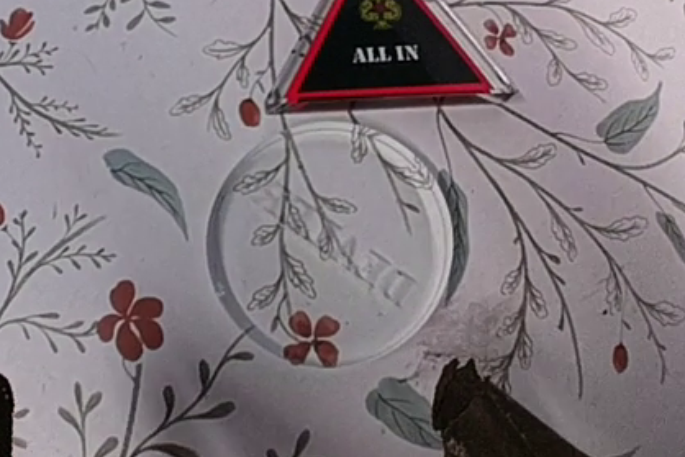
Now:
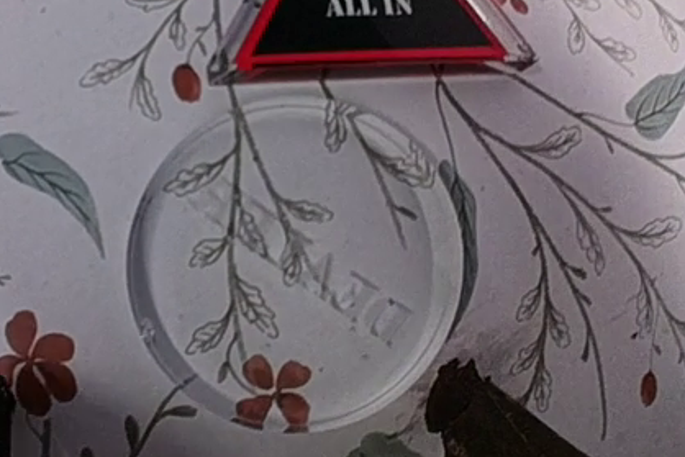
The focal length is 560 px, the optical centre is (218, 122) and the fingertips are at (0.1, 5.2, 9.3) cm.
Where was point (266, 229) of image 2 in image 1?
[307, 218]
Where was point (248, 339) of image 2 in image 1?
[293, 299]
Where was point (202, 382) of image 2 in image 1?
[259, 331]
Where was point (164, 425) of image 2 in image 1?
[229, 366]
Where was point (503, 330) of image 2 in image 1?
[490, 300]
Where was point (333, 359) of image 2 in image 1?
[356, 315]
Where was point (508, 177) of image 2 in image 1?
[494, 183]
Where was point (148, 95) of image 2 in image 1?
[221, 122]
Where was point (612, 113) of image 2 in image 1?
[584, 133]
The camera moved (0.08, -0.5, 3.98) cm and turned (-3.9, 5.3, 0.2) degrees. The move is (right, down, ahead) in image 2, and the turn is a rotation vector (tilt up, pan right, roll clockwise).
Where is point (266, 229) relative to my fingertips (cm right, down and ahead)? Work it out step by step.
In image 1: (307, 218)
Lens distortion: small
With the camera's turn undone = (307, 218) rotated by (3.9, -5.3, -0.2) degrees = (254, 178)
Shift in y = 178 - 229 = -51 px
Pixels from centre = 178 - 122 = 56 px
Depth = (focal length · move down - pixels from centre · move ahead) / shift = (560 · (-0.5) - 56 · 3.98) / (-51) = (-280 - 222.88) / (-51) = -502.88 / (-51) = 9.9 cm
Right of the camera = (x - centre x) · depth / focal length = (266 - 218) · 9.9 / 560 = 0.8 cm
Down from the camera = (y - centre y) · depth / focal length = (229 - 122) · 9.9 / 560 = 1.9 cm
Offset = (right, down, depth) - fingertips = (0.8, 1.9, 9.9) - (0.1, 5.2, 9.3) = (0.7, -3.3, 0.6) cm
If I closed now, would that point be between the fingertips? no
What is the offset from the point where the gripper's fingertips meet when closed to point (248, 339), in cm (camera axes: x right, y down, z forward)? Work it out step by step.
In image 1: (293, 299)
Lens distortion: small
With the camera's turn undone = (293, 299) rotated by (3.9, -5.3, -0.2) degrees = (240, 256)
Shift in y = 256 - 339 = -83 px
Pixels from centre = 256 - 122 = 134 px
Depth = (focal length · move down - pixels from centre · move ahead) / shift = (560 · (-0.5) - 134 · 3.98) / (-83) = (-280 - 533.32) / (-83) = -813.32 / (-83) = 9.8 cm
Right of the camera ≈ 0.6 cm
Down from the camera ≈ 4.0 cm
Offset = (right, down, depth) - fingertips = (0.6, 4.0, 9.8) - (0.1, 5.2, 9.3) = (0.5, -1.2, 0.5) cm
If I closed now, would that point be between the fingertips? maybe
